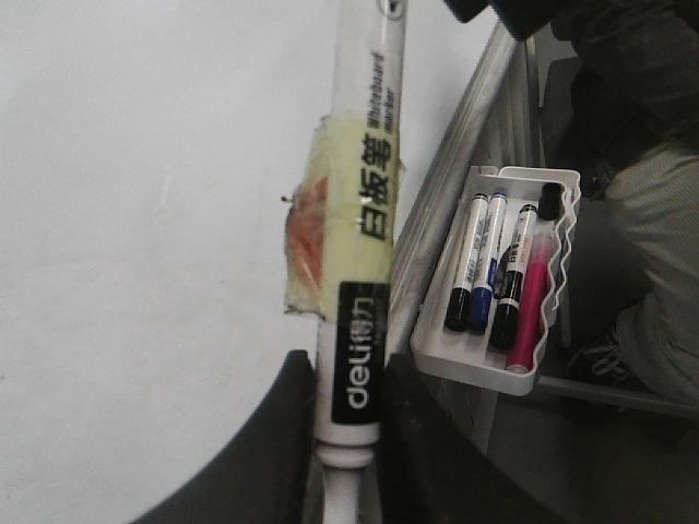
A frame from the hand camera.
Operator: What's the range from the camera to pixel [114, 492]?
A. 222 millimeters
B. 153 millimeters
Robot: B. 153 millimeters
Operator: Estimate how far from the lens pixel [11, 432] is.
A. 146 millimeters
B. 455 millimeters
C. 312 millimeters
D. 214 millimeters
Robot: A. 146 millimeters
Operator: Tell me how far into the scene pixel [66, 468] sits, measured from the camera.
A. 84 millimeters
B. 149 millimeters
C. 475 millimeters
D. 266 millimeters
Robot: B. 149 millimeters
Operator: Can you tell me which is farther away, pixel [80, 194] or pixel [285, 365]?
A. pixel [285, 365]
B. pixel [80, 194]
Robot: B. pixel [80, 194]
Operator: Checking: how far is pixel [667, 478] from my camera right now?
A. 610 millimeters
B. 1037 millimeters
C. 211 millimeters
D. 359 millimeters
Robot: B. 1037 millimeters
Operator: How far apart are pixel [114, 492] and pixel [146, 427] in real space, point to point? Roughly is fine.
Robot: 19 millimeters
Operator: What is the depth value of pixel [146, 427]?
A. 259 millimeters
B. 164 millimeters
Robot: B. 164 millimeters
